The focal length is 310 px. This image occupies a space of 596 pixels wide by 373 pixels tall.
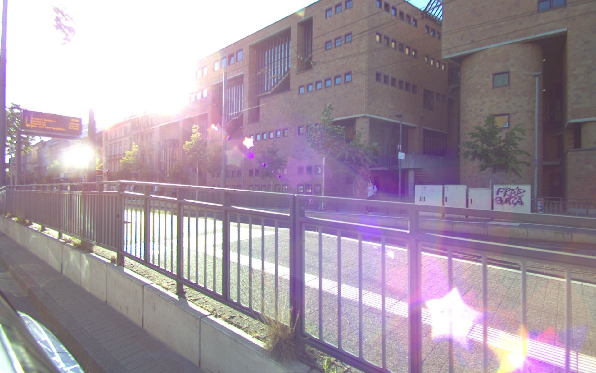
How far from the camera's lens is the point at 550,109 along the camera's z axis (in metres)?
28.0

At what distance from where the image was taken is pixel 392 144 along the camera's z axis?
33610 mm

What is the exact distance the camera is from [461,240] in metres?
8.59

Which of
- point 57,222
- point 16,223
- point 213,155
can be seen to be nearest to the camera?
point 57,222

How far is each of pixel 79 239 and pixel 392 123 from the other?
31.1 m

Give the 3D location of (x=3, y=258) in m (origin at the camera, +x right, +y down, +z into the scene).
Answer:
(-5.72, 1.40, 6.12)

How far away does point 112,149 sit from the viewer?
7283cm

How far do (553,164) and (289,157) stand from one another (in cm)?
2447

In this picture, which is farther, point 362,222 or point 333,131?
point 333,131

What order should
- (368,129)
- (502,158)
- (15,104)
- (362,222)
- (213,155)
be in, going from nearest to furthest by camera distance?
(362,222) → (15,104) → (502,158) → (368,129) → (213,155)

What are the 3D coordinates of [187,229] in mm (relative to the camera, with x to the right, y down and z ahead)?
(-2182, 878, 6359)

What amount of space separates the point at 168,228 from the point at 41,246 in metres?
2.28

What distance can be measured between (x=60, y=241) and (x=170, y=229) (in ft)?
5.99

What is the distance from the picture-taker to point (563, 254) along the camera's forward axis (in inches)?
271

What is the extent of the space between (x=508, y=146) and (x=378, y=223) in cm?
1425

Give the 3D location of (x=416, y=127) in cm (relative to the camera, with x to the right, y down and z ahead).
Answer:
(1369, -619, 3436)

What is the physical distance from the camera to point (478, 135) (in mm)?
21107

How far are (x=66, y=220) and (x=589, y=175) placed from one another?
2947cm

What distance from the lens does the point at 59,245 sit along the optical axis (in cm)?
498

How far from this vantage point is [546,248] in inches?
294

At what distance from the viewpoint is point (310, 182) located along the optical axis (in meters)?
33.5

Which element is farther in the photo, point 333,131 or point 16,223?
point 333,131
